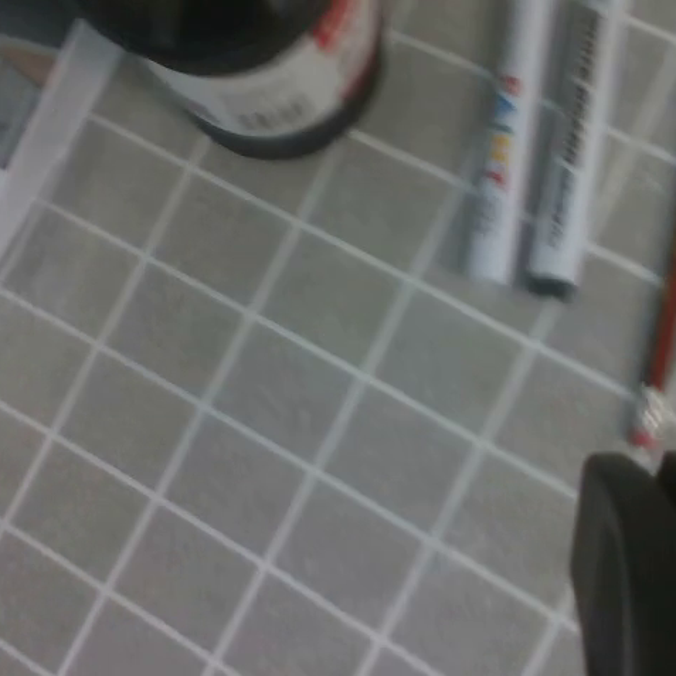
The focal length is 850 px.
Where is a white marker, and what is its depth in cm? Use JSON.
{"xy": [505, 179], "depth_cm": 29.9}
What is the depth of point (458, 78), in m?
0.32
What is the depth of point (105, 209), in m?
0.34
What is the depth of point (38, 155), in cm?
33.1
